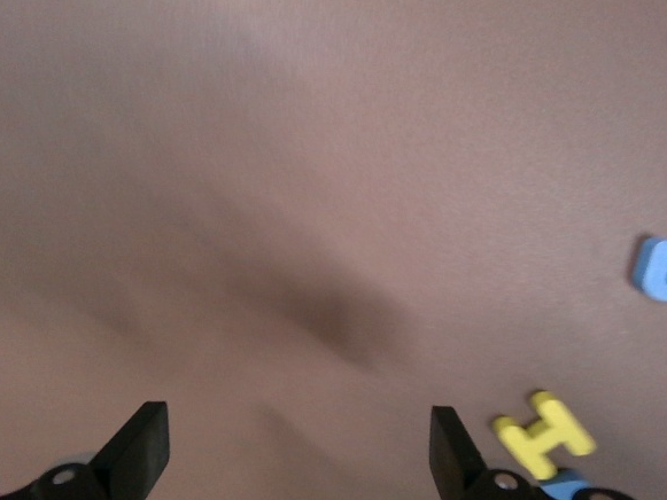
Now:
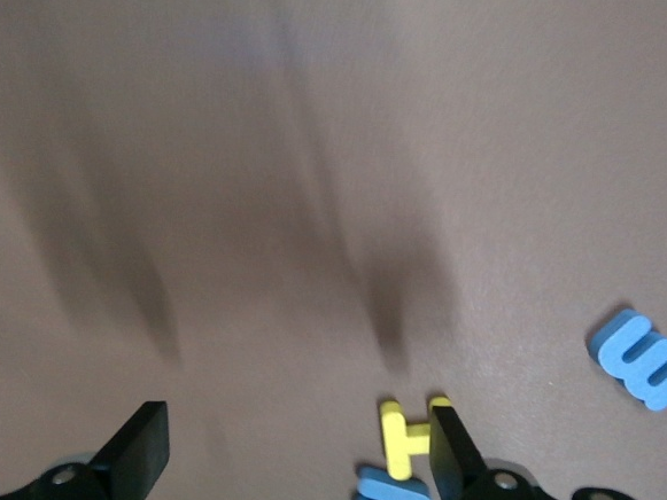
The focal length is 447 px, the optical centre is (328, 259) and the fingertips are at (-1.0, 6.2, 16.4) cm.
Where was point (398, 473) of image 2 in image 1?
[541, 473]
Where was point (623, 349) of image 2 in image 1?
[665, 273]
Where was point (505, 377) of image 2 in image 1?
[582, 347]
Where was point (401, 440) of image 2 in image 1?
[527, 445]
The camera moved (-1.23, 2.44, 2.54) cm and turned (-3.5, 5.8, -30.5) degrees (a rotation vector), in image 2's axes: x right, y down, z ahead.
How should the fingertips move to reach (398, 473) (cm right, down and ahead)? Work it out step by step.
Match in image 1: (541, 473)
Lens distortion: small
Corrected for the turn = (541, 473) rotated by (3.5, -5.8, 30.5) degrees = (363, 498)
Parallax in x = 363 - 398 = -35 px
Pixels from centre = 363 - 328 = 35 px
Depth = (focal length * move right - pixels from centre * move ahead) / parallax = (447 * (-1.23) - 35 * 2.54) / (-35) = (-549.81 - 88.9) / (-35) = -638.71 / (-35) = 18.2 cm
Right of the camera = (x - centre x) * depth / focal length = (398 - 328) * 18.2 / 447 = 2.9 cm
Down from the camera = (y - centre y) * depth / focal length = (473 - 259) * 18.2 / 447 = 8.7 cm
From the fingertips = (right, down, depth) - fingertips = (2.9, 8.7, 18.2) - (-1.0, 6.2, 16.4) = (3.9, 2.5, 1.8) cm
Between the fingers? no
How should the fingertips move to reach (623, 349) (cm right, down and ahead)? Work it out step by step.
Match in image 1: (665, 273)
Lens distortion: small
Corrected for the turn = (665, 273) rotated by (3.5, -5.8, 30.5) degrees = (556, 392)
Parallax in x = 556 - 623 = -67 px
Pixels from centre = 556 - 328 = 228 px
Depth = (focal length * move right - pixels from centre * move ahead) / parallax = (447 * (-1.23) - 228 * 2.54) / (-67) = (-549.81 - 579.12) / (-67) = -1128.93 / (-67) = 16.8 cm
Right of the camera = (x - centre x) * depth / focal length = (623 - 328) * 16.8 / 447 = 11.1 cm
Down from the camera = (y - centre y) * depth / focal length = (349 - 259) * 16.8 / 447 = 3.4 cm
From the fingertips = (right, down, depth) - fingertips = (11.1, 3.4, 16.8) - (-1.0, 6.2, 16.4) = (12.1, -2.8, 0.4) cm
Between the fingers? no
